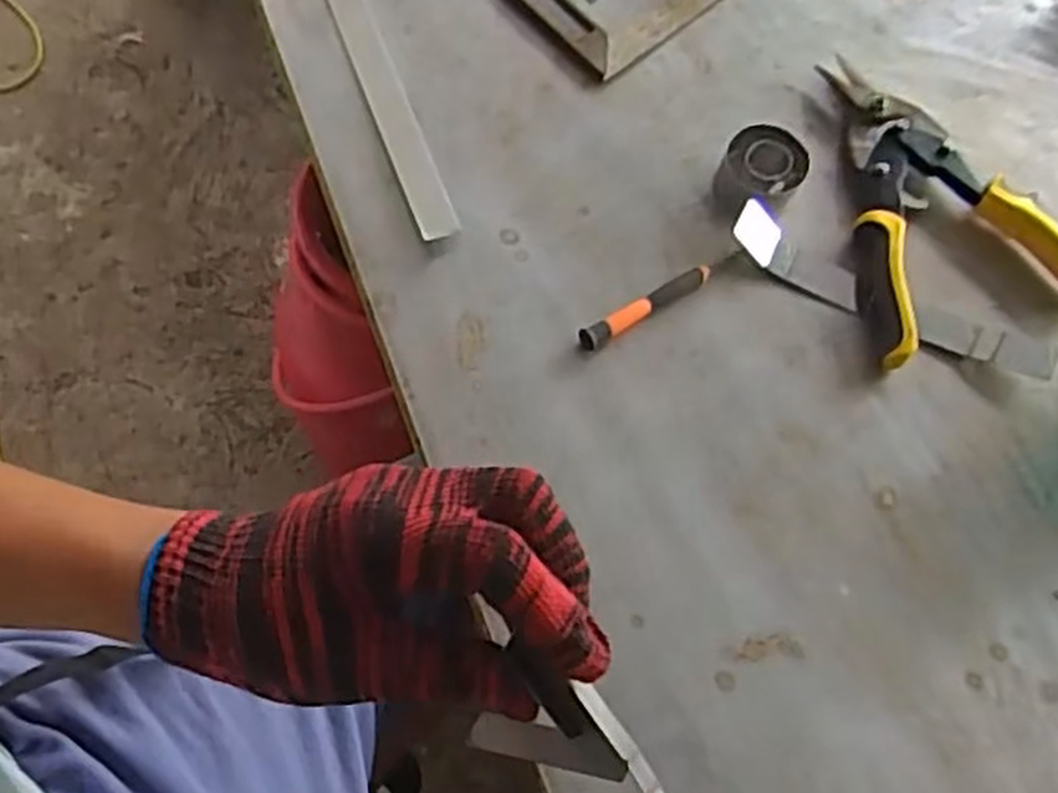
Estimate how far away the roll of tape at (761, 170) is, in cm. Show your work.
Opposite edges: (714, 172), (809, 172)
Physical span ~ 6.2 cm
Apparent span = 809 - 714 = 95 px
Focal length ~ 950 px
Distance from the camera = focal length * physical span / apparent span = 950 * 6.2 / 95 = 62.0 cm
